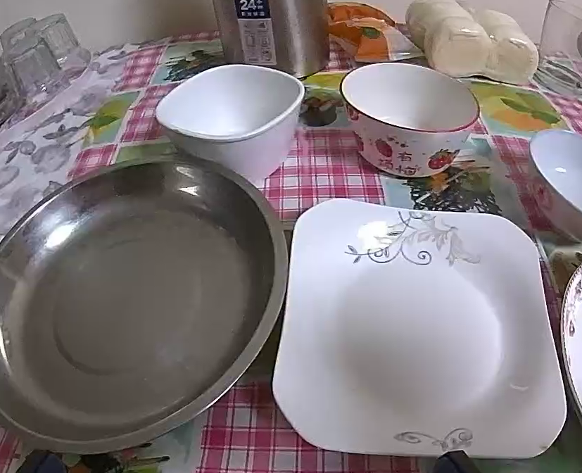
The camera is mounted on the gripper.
what is distance of the point at (4, 232) to the camera
13.7 in.
What depth would a depth sensor at the camera report for the point at (381, 160)?
13.5 in.
What distance is the point at (367, 298) from the camera at?
10.7 in.
